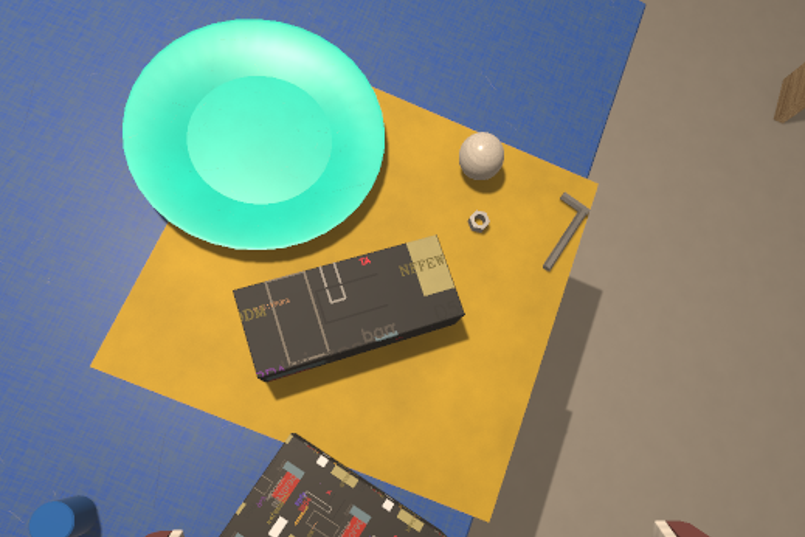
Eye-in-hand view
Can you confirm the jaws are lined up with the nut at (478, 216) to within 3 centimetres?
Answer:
no
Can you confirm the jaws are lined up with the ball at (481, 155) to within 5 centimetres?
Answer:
no
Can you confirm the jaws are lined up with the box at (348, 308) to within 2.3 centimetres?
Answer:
no
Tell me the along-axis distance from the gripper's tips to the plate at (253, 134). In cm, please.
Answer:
about 37.3 centimetres
